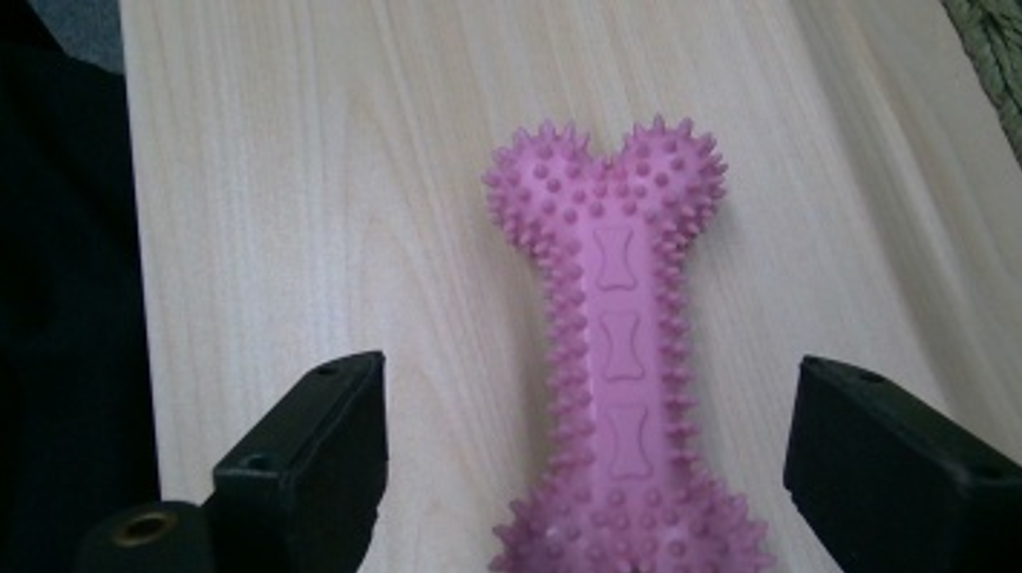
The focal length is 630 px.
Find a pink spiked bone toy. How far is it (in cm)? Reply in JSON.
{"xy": [626, 511], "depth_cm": 12.8}
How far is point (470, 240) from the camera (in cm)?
17.5
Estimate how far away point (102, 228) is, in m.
0.252
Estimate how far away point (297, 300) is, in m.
0.174
